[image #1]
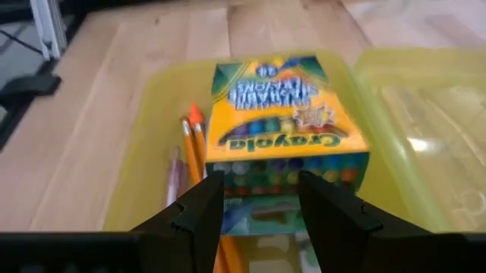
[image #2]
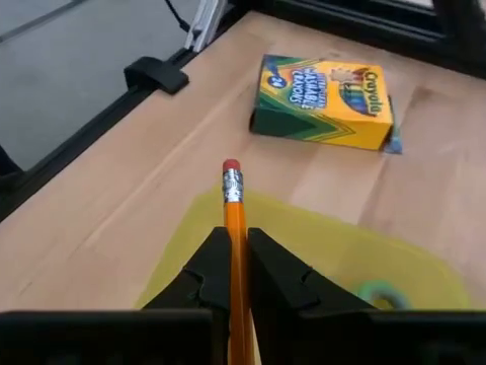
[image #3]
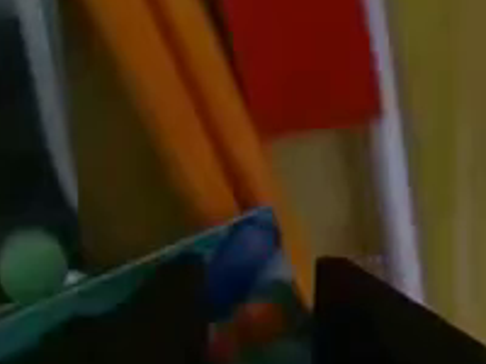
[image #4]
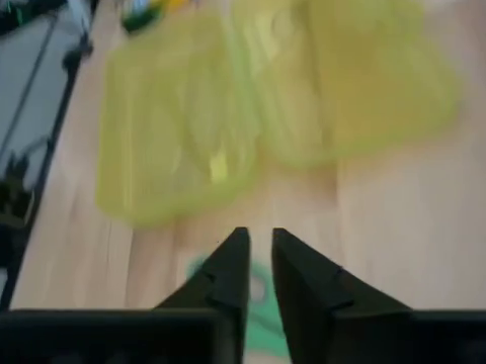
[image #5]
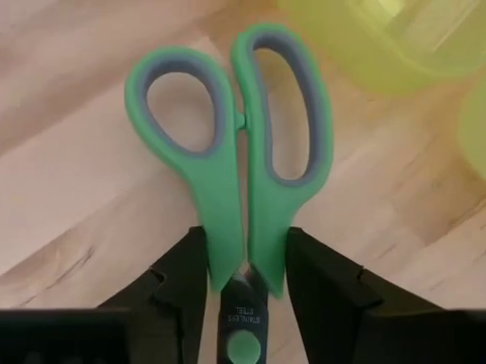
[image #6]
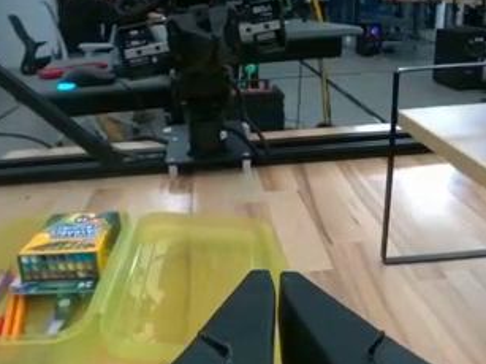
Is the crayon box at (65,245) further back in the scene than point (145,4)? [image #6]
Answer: no
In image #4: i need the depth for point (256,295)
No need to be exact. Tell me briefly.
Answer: Maybe 9 inches.
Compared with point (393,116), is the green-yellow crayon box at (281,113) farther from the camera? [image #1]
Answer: no
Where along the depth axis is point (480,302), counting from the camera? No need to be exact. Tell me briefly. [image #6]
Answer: Its depth is about 17 inches.
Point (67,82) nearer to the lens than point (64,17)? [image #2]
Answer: yes
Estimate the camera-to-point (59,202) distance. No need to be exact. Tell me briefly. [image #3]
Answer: Point (59,202) sits about 4 inches away.
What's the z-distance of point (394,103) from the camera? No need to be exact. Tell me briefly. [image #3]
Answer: Approximately 5 inches.
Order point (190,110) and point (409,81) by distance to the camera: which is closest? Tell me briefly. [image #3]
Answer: Point (190,110) sits closer.
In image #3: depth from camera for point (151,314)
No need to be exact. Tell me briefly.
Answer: Approximately 3 inches.
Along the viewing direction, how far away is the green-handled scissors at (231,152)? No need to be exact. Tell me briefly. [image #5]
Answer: The camera is 4 inches from the green-handled scissors at (231,152).
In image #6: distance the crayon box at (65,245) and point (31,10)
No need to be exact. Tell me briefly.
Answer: Looks like 191 inches.
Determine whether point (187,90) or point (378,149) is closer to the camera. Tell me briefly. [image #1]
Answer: That's point (378,149).
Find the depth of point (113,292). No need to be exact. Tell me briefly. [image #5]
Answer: It's about 5 inches away.
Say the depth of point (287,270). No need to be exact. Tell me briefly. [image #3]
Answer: 4 inches.
